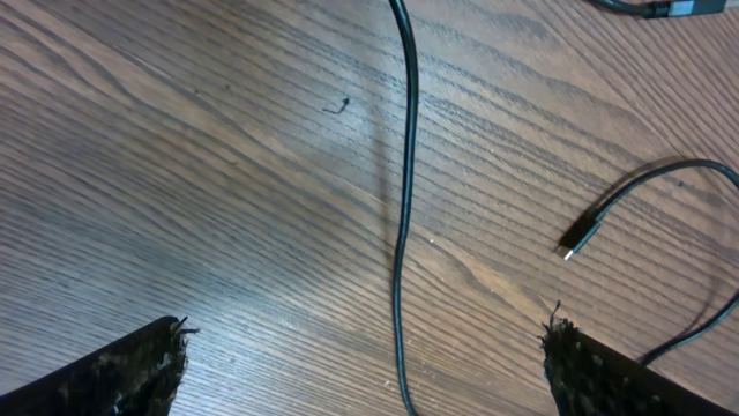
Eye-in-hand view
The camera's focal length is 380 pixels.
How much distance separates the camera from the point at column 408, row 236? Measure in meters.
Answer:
Around 0.205 meters.
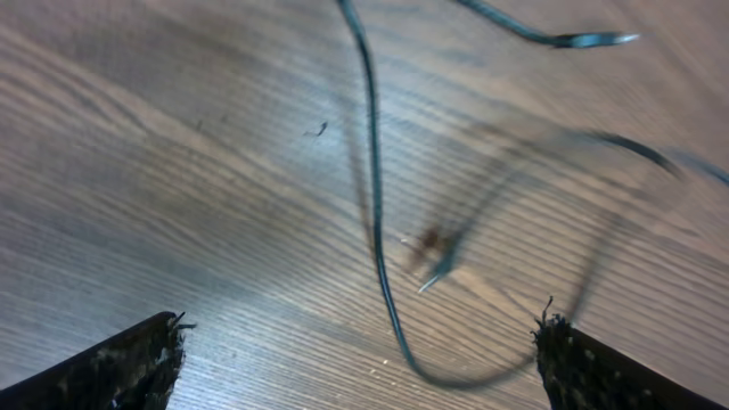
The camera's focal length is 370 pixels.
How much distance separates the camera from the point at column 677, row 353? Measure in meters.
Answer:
Around 0.339 meters.
